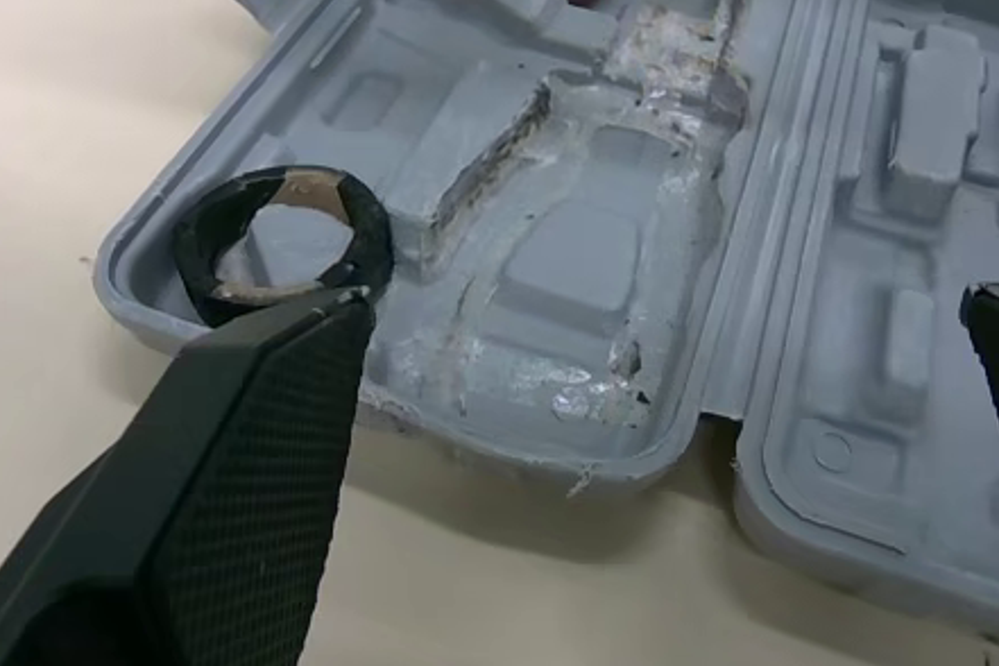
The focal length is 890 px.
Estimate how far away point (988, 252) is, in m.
0.201
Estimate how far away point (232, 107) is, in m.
0.200
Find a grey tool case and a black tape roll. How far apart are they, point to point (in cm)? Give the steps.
Grey tool case: pixel (719, 193), depth ≈ 20.2 cm
Black tape roll: pixel (220, 218), depth ≈ 18.9 cm
Difference in the image plane ≈ 10.8 cm
Depth difference = 20.2 - 18.9 = 1.3 cm
Total distance = √(difference in the image plane² + depth difference²) = √(10.8² + 1.3²) = 10.9 cm
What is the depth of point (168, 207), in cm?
18.5
